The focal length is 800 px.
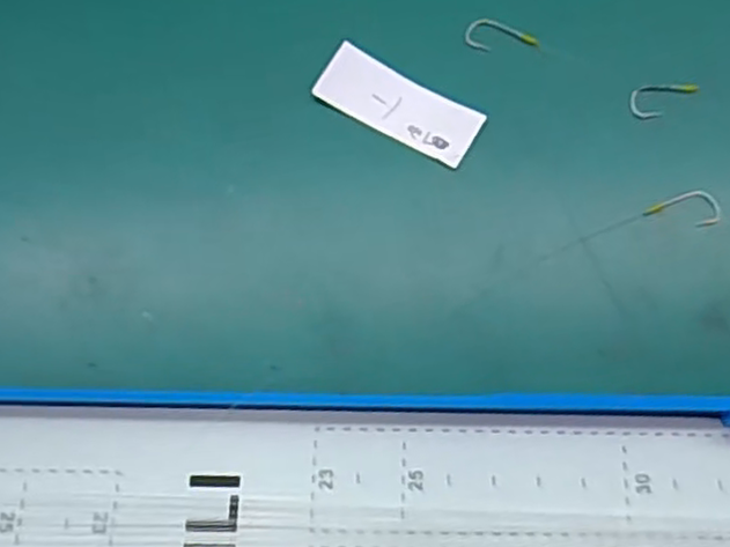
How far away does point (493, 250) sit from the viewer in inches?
8.17

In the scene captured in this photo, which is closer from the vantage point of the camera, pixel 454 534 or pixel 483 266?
pixel 454 534

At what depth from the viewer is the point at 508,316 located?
0.201m

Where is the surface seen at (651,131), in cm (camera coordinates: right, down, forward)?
(8.1, -4.0, 21.8)

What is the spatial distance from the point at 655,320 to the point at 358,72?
0.106 metres

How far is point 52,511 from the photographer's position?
18.0 centimetres

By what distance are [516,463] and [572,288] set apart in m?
0.050

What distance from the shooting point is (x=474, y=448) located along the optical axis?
7.07 inches

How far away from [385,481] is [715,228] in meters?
0.111

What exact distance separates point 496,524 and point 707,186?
0.109 meters

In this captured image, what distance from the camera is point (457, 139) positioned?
8.59 inches

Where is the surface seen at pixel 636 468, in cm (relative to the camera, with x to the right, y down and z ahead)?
(6.1, 4.4, 17.6)

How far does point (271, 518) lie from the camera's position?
177 millimetres

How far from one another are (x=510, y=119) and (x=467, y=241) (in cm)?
3.8

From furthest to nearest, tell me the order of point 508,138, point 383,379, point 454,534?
point 508,138 → point 383,379 → point 454,534

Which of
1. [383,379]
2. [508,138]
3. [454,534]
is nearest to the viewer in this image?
[454,534]

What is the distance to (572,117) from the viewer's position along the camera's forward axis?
220mm

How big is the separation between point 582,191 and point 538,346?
0.046m

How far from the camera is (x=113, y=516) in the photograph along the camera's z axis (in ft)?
0.587

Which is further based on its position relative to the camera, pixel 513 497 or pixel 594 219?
pixel 594 219

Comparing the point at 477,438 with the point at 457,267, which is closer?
the point at 477,438

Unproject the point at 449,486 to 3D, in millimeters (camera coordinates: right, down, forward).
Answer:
(19, 48, 177)

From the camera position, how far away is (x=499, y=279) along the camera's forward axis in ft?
0.672
